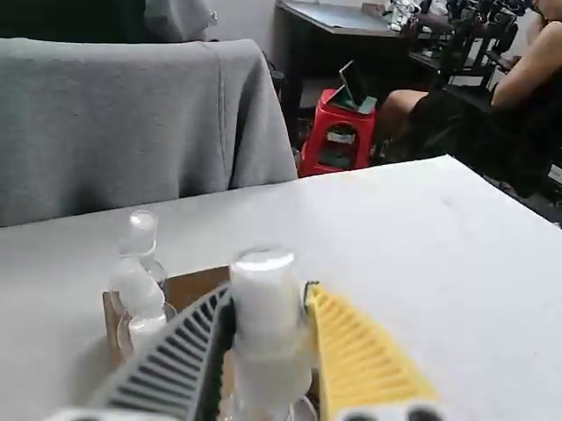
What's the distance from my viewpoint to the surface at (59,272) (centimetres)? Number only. 40.5
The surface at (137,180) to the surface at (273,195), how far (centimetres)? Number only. 17.7
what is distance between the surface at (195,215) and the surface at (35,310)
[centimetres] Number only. 19.5
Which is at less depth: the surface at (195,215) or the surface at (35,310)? surface at (35,310)
